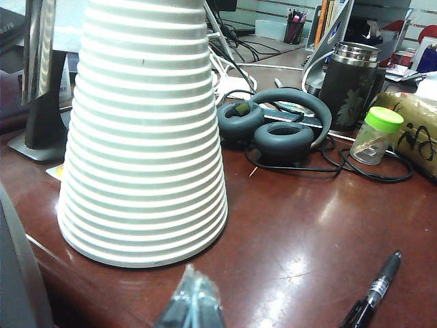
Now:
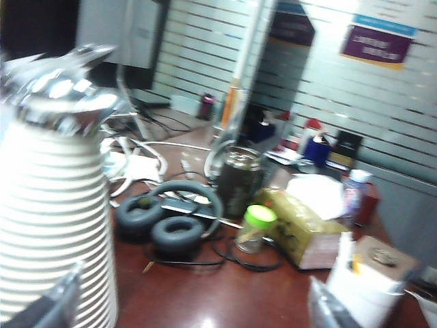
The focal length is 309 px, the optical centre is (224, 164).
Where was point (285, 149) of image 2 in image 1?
[395, 66]
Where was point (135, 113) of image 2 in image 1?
[221, 34]
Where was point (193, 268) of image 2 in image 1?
[304, 176]
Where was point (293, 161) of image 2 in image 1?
[408, 76]
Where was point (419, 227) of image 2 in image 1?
out of view
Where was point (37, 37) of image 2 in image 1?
out of view
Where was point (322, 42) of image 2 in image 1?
out of view
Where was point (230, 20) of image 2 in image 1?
out of view
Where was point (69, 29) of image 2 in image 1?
out of view
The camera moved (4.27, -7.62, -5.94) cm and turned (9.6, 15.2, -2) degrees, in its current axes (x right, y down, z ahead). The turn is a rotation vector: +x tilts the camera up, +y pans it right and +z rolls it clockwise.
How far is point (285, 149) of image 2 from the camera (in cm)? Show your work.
Match in image 1: (395, 66)
Lens distortion: small
Corrected for the turn = (395, 66) rotated by (-9.6, -15.2, 2) degrees = (298, 131)
Disparity in y = 131 - 149 = -18 px
Pixels from centre = 131 - 164 = -33 px
Depth = (focal length · move down - pixels from centre · move ahead) / disparity = (309 · (-7.62) - (-33) · (-5.94)) / (-18) = (-2354.58 - 196.02) / (-18) = -2550.6 / (-18) = 141.7 cm
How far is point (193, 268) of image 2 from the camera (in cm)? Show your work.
Match in image 1: (304, 176)
Lens distortion: small
Corrected for the turn = (304, 176) rotated by (-9.6, -15.2, 2) degrees = (220, 229)
Disparity in y = 229 - 268 = -39 px
Pixels from centre = 229 - 164 = 65 px
Depth = (focal length · move down - pixels from centre · move ahead) / disparity = (309 · (-7.62) - 65 · (-5.94)) / (-39) = (-2354.58 - (-386.1)) / (-39) = -1968.48 / (-39) = 50.5 cm
